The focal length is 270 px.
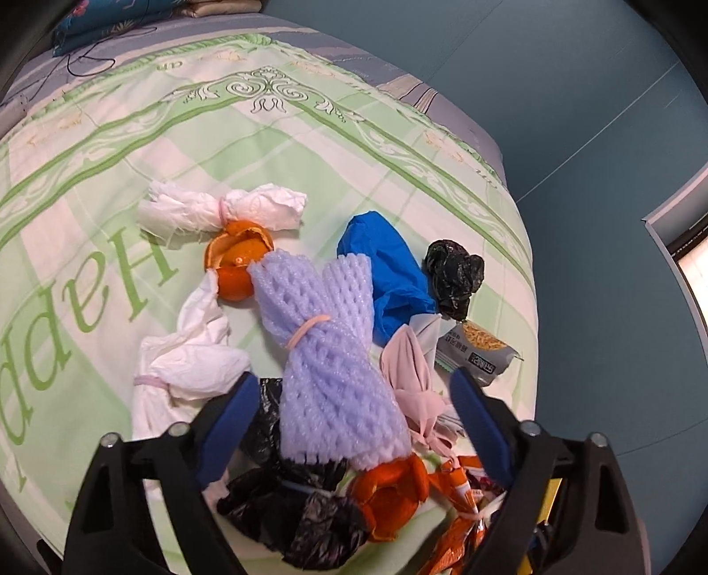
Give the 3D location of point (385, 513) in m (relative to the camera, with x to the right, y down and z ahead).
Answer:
(0.019, 0.133, 0.131)

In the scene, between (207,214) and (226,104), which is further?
(226,104)

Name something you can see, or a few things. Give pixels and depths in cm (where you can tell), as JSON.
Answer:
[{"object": "green-and-white bedspread", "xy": [132, 146]}, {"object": "black plastic bag", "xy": [305, 526], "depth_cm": 9.6}, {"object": "small black wad", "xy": [453, 278], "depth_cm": 24.4}, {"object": "purple foam net", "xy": [327, 354]}, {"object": "blue wad", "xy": [385, 278], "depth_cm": 21.9}]

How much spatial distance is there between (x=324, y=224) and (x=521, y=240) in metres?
0.409

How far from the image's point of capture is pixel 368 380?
0.439 ft

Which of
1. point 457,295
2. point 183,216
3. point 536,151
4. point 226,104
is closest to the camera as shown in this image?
point 183,216

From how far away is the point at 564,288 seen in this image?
76.0cm

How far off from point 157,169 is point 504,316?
43.5 centimetres

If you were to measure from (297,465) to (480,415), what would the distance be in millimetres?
99

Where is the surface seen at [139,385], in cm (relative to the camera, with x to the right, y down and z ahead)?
(-11.6, 4.6, 10.7)

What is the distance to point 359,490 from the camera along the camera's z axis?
137mm

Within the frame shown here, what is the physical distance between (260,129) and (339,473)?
0.368 meters

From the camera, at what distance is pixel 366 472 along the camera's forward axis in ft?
0.479

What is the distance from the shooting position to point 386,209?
12.38 inches

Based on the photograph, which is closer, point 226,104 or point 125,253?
point 125,253

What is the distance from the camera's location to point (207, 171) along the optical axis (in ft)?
0.740

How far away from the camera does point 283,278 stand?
0.479 feet

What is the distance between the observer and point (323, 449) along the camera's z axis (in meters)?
0.113
